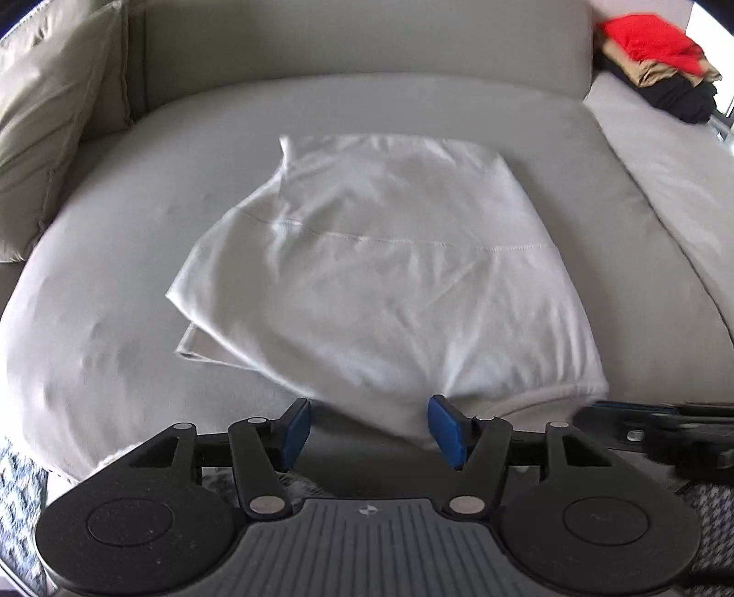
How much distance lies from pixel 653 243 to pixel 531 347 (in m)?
0.190

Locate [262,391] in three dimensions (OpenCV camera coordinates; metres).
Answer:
(-0.053, 0.032, 0.155)

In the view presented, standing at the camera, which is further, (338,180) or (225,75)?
(225,75)

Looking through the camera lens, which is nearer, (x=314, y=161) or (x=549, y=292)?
(x=549, y=292)

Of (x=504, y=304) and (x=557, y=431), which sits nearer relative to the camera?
(x=557, y=431)

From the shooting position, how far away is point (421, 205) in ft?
0.718

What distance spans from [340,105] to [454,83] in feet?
0.579

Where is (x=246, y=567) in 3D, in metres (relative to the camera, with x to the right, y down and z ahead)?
(-0.020, 0.038, 0.040)

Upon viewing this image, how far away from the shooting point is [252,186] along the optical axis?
0.242 meters

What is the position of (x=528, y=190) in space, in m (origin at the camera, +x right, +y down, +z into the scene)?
(0.124, -0.106, 0.236)

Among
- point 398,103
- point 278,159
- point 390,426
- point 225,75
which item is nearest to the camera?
point 390,426

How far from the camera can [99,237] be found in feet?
0.731

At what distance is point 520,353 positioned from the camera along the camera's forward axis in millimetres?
149

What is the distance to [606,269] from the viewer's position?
0.193m

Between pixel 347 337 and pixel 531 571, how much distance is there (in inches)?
4.97

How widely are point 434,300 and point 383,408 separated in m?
0.060

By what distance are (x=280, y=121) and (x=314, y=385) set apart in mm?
292

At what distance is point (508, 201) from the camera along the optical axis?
22.1cm

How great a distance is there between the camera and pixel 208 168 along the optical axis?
0.859 ft

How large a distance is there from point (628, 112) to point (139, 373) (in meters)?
0.640

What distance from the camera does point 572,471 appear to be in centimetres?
6.3

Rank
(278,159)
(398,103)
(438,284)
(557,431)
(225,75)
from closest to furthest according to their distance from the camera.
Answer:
(557,431) → (438,284) → (278,159) → (398,103) → (225,75)

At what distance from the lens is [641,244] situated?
0.209 metres
